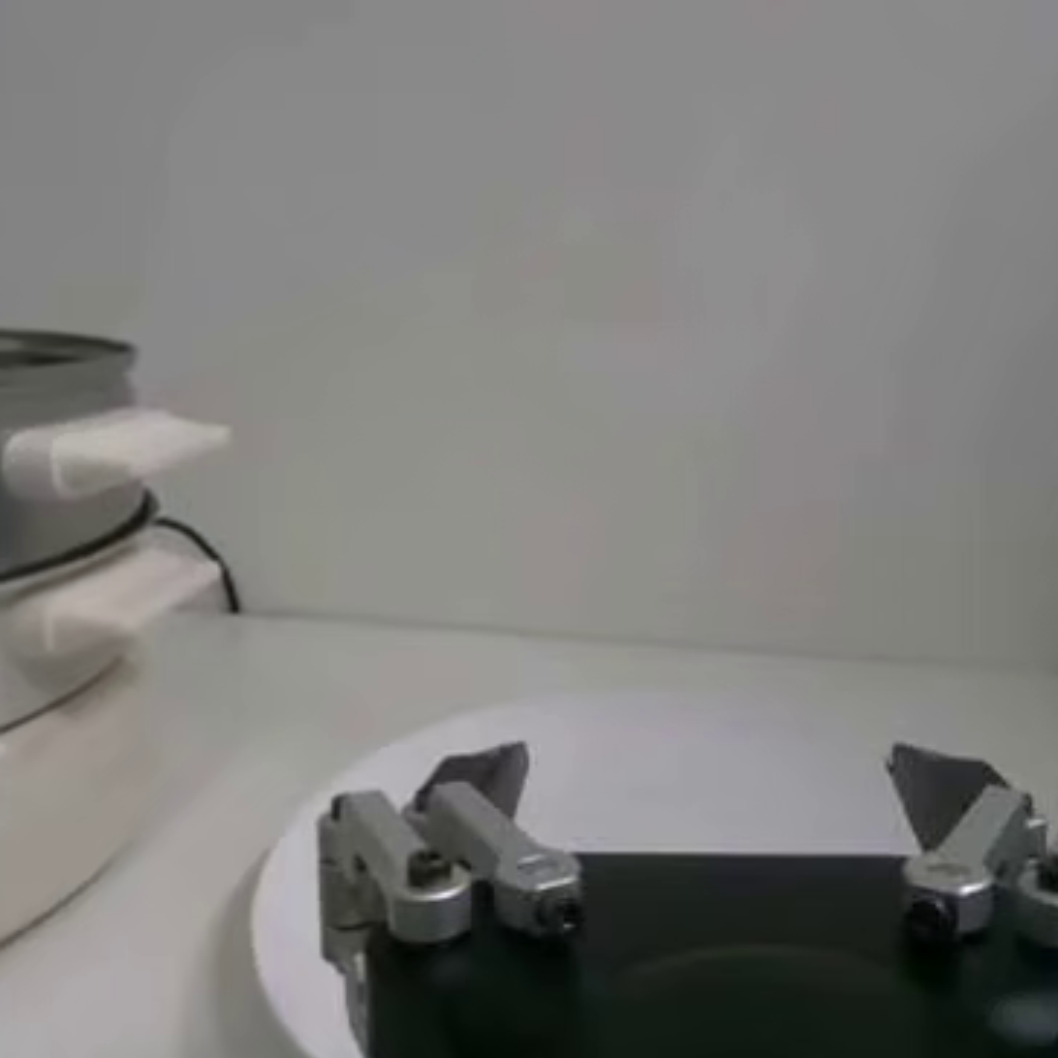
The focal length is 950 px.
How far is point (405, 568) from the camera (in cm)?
70.2
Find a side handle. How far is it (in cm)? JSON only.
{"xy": [114, 451], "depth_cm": 33.9}
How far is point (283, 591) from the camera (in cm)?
71.4
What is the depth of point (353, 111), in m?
0.621
